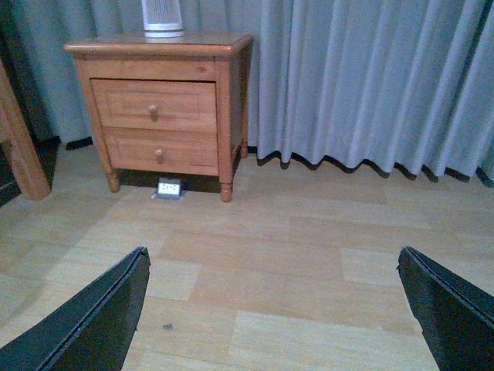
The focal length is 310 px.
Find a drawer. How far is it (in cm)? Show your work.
Position in the image: (129, 103)
Edges: (96, 103), (215, 108)
Size in the image = √((215 - 96)² + (108 - 103)²) = 119 px
Actual size ≈ 36.8 cm
Distance from the camera = focal length · actual size / size in the image = 310 · 36.8 / 119 = 95.9 cm
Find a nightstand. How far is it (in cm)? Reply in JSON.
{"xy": [167, 103], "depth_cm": 89.7}
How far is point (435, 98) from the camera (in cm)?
99.0
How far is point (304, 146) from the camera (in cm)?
118.3
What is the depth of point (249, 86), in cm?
112.9
